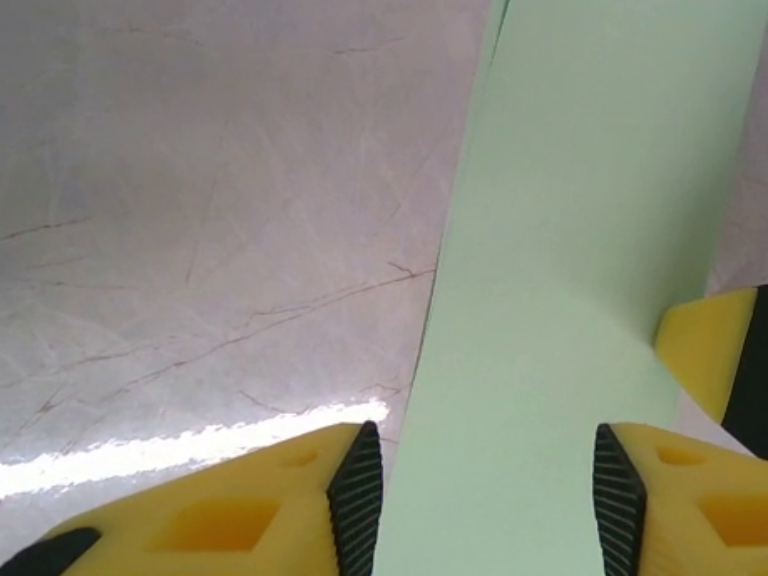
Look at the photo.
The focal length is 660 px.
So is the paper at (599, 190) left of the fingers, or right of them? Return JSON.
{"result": "right"}

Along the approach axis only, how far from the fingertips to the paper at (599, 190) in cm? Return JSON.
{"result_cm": 11}

